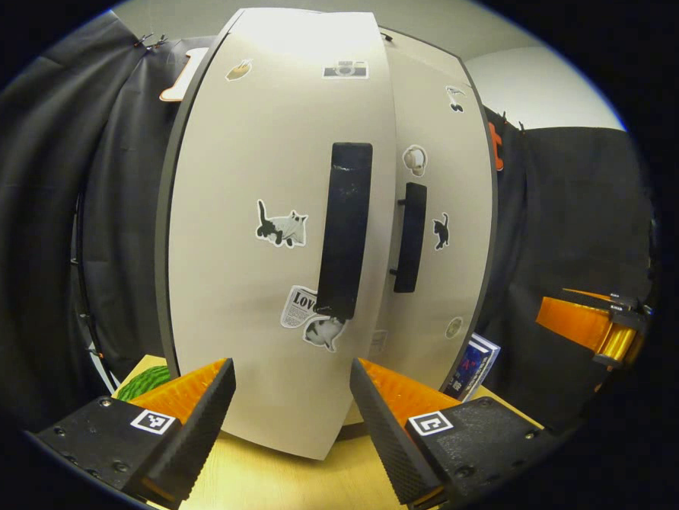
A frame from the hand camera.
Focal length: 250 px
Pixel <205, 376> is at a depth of 3.9 in.
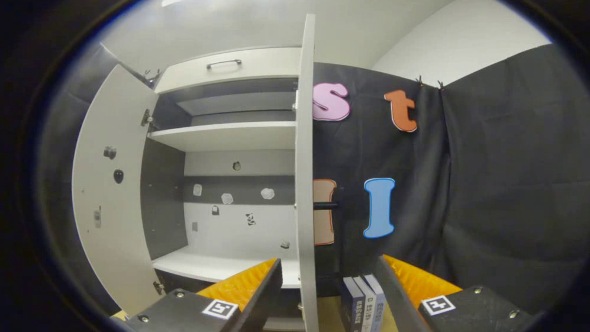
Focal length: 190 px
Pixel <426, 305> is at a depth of 1.9 in.
